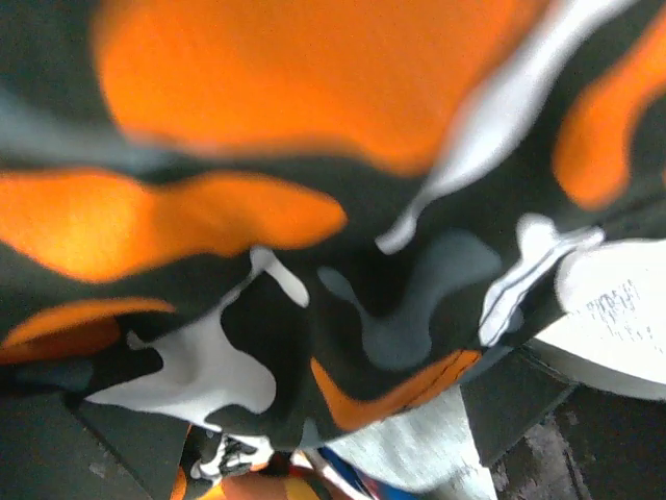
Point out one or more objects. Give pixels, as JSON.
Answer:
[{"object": "plain grey cloth", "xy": [416, 449]}, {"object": "blotched black cloth", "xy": [313, 208]}]

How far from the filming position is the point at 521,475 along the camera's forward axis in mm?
97

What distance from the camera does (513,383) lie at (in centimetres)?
9.7

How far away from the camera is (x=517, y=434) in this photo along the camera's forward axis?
0.319ft

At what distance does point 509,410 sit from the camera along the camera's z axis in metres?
0.101
